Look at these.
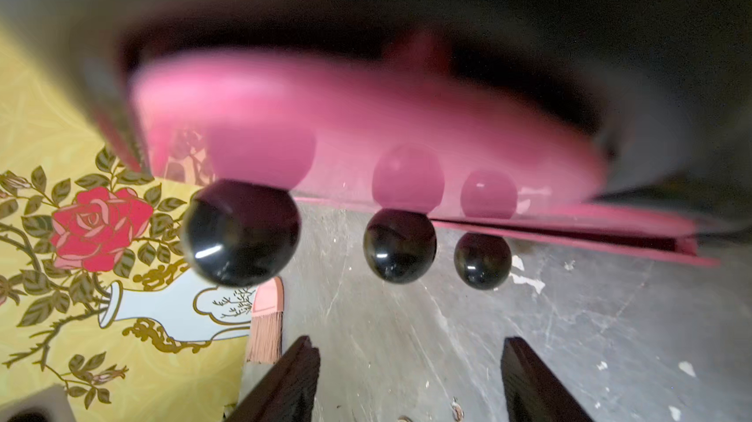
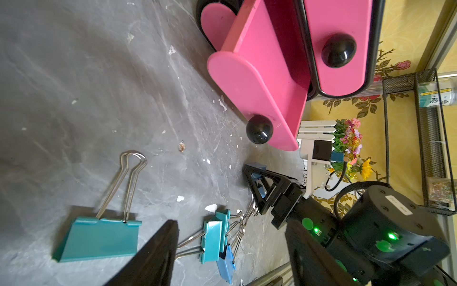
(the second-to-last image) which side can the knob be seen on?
Left.

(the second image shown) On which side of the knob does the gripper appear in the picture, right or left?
Left.

